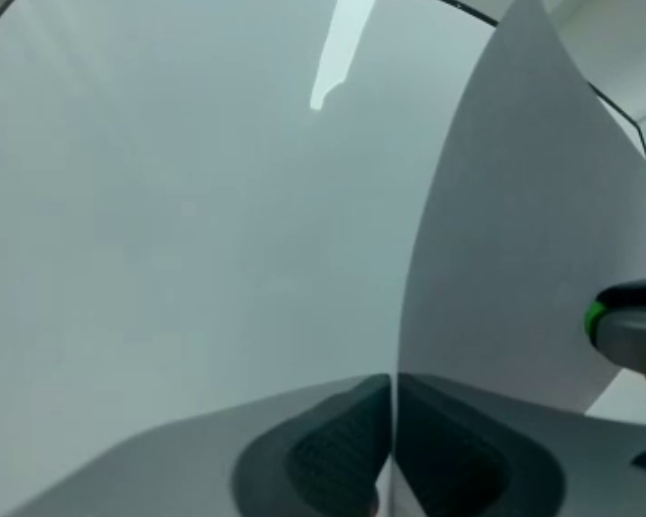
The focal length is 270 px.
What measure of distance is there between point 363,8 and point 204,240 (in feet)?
0.950

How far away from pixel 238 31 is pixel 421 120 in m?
0.188

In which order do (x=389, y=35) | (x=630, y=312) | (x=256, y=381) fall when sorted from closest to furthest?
(x=630, y=312)
(x=256, y=381)
(x=389, y=35)

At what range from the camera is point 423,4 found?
25.0 centimetres

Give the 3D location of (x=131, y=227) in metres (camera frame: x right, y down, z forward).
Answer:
(-0.129, -0.019, 0.173)

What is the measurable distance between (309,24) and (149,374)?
1.036 ft

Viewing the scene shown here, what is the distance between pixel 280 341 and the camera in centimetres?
17.8

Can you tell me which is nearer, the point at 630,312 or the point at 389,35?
the point at 630,312

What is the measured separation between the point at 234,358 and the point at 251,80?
0.207 metres

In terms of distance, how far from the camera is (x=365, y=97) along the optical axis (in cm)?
21.4

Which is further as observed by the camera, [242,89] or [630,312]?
[242,89]

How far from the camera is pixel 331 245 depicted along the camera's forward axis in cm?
19.2

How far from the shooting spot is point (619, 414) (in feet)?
0.720

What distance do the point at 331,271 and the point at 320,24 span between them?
239 mm

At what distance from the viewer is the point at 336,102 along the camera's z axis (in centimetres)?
20.9

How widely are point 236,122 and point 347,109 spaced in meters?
0.089

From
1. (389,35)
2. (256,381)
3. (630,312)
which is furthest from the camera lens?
(389,35)

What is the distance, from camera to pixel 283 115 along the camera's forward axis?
20.0 centimetres

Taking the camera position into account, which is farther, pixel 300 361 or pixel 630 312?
pixel 300 361

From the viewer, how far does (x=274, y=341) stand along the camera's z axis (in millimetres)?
178

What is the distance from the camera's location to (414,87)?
0.224 metres

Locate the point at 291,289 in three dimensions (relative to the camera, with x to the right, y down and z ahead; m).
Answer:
(-0.021, 0.020, 0.184)

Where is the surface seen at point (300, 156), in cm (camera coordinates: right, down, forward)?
(-1.8, -7.5, 19.8)
